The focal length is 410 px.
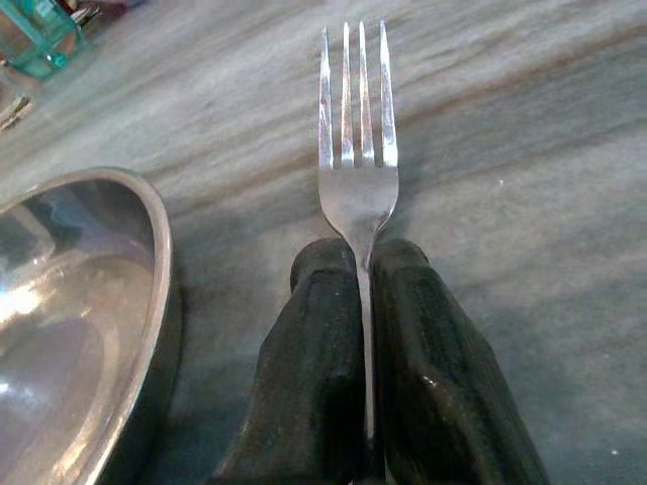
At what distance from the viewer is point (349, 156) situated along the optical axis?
136mm

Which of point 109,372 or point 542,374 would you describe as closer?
point 542,374

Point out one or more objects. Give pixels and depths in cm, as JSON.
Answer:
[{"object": "fork", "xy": [359, 194], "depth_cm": 12.5}]

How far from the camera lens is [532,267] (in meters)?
0.089

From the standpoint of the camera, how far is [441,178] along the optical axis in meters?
0.114

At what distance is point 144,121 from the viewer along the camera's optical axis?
227mm

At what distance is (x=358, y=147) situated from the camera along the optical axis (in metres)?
0.138

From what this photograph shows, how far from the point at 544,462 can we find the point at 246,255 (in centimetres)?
9.0

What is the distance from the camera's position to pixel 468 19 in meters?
0.157

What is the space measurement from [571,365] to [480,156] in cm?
6.0

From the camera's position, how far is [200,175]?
6.54 inches

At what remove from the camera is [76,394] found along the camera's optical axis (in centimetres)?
12.0

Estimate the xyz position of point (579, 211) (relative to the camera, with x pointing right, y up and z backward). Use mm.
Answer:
(58, 6, -93)

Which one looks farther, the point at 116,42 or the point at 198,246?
the point at 116,42

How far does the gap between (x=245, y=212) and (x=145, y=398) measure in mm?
69

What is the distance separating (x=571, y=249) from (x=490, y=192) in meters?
0.025

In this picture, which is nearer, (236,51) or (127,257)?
(127,257)

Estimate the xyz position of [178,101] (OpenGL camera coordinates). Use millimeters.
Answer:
(-79, 74, -224)
